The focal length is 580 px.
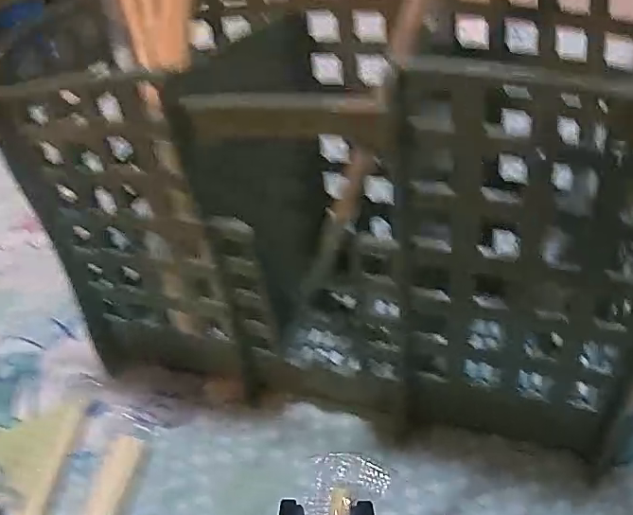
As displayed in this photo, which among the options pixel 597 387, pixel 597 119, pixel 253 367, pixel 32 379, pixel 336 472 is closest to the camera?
pixel 597 119

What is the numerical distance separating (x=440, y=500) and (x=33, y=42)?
0.177 meters

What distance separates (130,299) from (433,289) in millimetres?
97

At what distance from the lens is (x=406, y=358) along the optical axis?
0.148 meters

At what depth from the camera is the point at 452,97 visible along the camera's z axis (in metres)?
0.103

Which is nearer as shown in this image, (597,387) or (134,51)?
(597,387)

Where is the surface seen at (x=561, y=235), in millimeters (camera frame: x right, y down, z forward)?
(50, -6, 112)

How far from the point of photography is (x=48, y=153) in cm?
15.7

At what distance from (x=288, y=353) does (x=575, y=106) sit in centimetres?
10.8

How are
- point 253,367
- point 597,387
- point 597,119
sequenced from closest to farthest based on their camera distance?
point 597,119
point 597,387
point 253,367

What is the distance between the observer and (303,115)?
0.116 meters

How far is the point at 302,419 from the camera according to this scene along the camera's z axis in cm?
16.9

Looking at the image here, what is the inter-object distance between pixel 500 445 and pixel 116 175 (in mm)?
129

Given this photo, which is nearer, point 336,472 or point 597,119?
point 597,119

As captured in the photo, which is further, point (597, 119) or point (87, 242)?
point (87, 242)

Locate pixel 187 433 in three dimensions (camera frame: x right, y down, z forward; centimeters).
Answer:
(-4.0, 5.3, 17.0)

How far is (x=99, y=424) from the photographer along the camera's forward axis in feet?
0.580

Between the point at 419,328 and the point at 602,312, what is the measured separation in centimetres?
4.6

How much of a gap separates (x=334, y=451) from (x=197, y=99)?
0.102m

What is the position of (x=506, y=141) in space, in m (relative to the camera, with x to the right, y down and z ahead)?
(0.035, -0.023, 0.104)

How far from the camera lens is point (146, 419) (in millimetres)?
176

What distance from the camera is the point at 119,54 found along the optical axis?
0.600 ft

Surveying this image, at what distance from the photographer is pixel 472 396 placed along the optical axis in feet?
0.492
